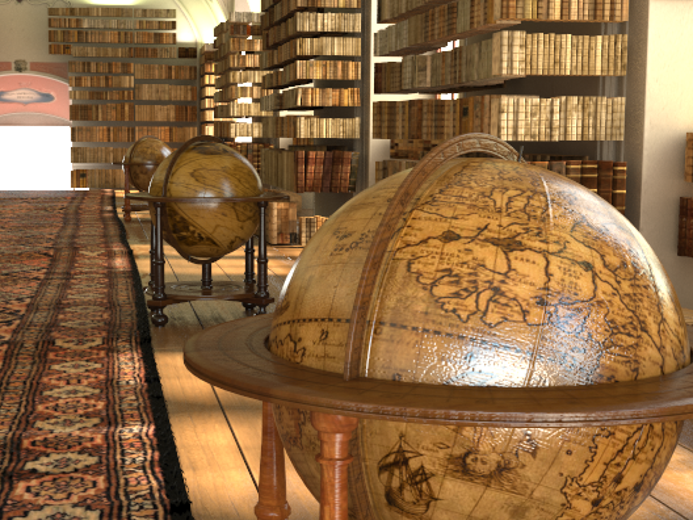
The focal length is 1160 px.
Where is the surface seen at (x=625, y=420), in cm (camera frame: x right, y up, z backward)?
(47, -27, -198)

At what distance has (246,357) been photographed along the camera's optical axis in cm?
237

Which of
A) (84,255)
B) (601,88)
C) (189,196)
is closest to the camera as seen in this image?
(601,88)

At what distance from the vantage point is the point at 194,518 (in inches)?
172

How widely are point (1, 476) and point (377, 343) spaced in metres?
3.06

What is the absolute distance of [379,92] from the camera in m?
10.8

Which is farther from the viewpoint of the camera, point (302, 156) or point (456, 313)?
point (302, 156)

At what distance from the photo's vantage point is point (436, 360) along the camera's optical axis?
7.06ft

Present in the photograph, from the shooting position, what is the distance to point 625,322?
2223 millimetres

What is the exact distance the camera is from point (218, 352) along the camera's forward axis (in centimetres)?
242

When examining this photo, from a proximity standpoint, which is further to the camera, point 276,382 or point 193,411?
point 193,411

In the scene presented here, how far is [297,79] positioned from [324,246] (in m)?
13.2

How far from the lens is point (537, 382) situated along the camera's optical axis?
2140mm

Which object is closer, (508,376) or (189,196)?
(508,376)

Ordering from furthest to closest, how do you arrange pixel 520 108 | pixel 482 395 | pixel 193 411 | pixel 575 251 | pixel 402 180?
pixel 520 108 → pixel 193 411 → pixel 402 180 → pixel 575 251 → pixel 482 395

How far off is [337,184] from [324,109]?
114 inches

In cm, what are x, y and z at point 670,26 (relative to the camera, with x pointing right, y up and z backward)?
(208, 150, -762)

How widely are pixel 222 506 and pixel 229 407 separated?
166cm

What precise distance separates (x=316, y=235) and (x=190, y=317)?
684 cm

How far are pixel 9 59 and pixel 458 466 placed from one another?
31089 mm

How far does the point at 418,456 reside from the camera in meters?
2.18

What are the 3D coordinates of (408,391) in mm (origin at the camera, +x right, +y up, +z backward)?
(110, -234, -2070)

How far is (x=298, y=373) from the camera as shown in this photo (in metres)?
2.22
